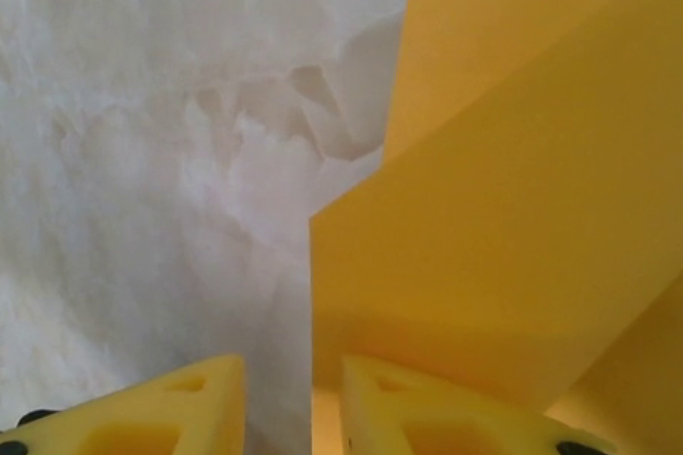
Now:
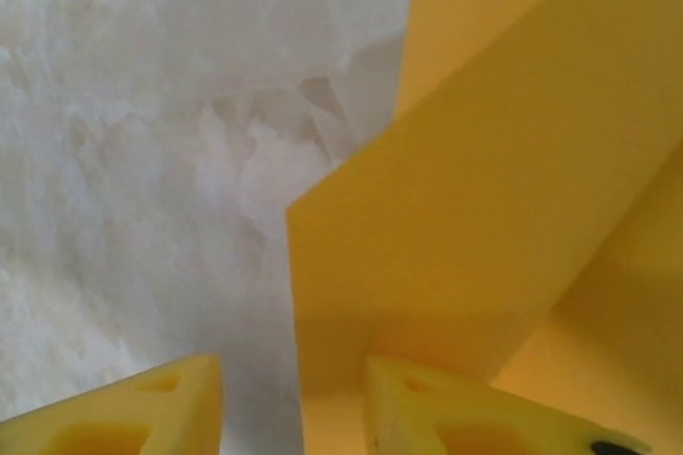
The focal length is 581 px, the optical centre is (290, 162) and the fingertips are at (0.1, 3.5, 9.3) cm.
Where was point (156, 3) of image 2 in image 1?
out of view
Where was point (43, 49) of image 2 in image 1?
[24, 37]
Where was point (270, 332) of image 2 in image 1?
[257, 336]
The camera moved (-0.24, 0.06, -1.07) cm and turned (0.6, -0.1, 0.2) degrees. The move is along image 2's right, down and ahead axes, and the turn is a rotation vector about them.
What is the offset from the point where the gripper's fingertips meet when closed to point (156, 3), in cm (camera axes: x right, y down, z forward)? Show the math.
Same point in image 1: out of view, so can't triangulate
Estimated depth ≈ 17.9 cm
Right of the camera = (x - centre x) × depth / focal length = (156 - 290) × 17.9 / 581 = -4.1 cm
Down from the camera = (y - centre y) × depth / focal length = (3 - 162) × 17.9 / 581 = -4.9 cm
Offset = (right, down, depth) - fingertips = (-4.1, -4.9, 17.9) - (0.1, 3.5, 9.3) = (-4.2, -8.4, 8.6) cm
Would closing now pinch that exact spot? no
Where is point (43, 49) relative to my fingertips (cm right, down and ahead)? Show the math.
Same point in image 1: (24, 37)
Lens distortion: small
With the camera's turn undone = (24, 37) rotated by (-0.6, 0.1, -0.2) degrees = (25, 44)
Shift in x = 25 - 43 = -18 px
Pixels from centre = 25 - 290 = -265 px
Depth = (focal length × move right - pixels from centre × move ahead) / shift = (581 × (-0.24) - (-265) × (-1.07)) / (-18) = (-139.44 - 283.55) / (-18) = -422.99 / (-18) = 23.5 cm
Right of the camera = (x - centre x) × depth / focal length = (43 - 290) × 23.5 / 581 = -10.0 cm
Down from the camera = (y - centre y) × depth / focal length = (49 - 162) × 23.5 / 581 = -4.6 cm
Offset = (right, down, depth) - fingertips = (-10.0, -4.6, 23.5) - (0.1, 3.5, 9.3) = (-10.1, -8.1, 14.2) cm
Would closing now pinch that exact spot? no
